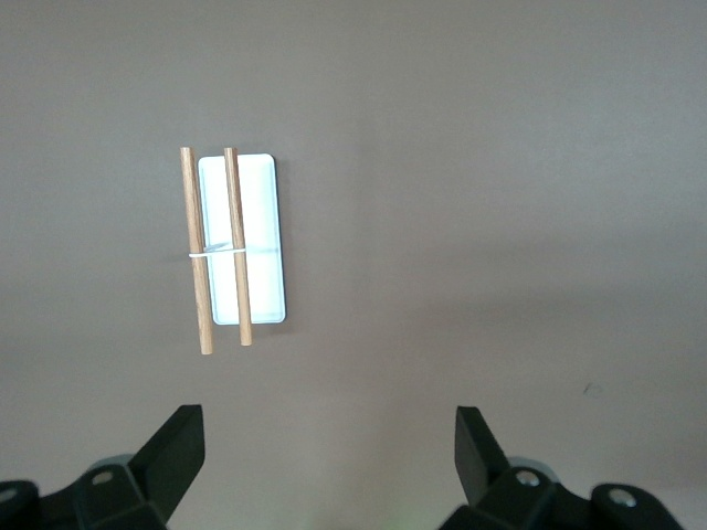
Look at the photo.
1. what is distance between pixel <382, 194> and the white tray at pixel <259, 237>
1: 186 mm
2: 93 mm
1
2. Which is at less depth: pixel <663, 264> or pixel <628, 490>?
1: pixel <628, 490>
2: pixel <663, 264>
1
3. Pixel <505, 303> from pixel <618, 421>, distance?
1: 259 mm
2: 396 mm
3: 924 mm
4: 605 mm
1
4. Compute the depth of the white tray at pixel <259, 237> in camera coordinates.
1: 867 mm
2: 609 mm
2
5. Find the distance between pixel <402, 168> and the camera.
1: 309 mm
2: 2259 mm
3: 600 mm
4: 1165 mm
3
6. How far is pixel <505, 303> from me, looking through this camera?
1: 144 mm
2: 625 mm
3: 300 mm
4: 69 mm
2
7. Let me know the depth of pixel <382, 194>.
1: 432 mm
2: 606 mm
3: 1190 mm
4: 849 mm
2
8. Calculate the distance from pixel <663, 264> to pixel <367, 421>.
1: 888 mm
2: 150 mm
3: 491 mm
4: 272 mm
3
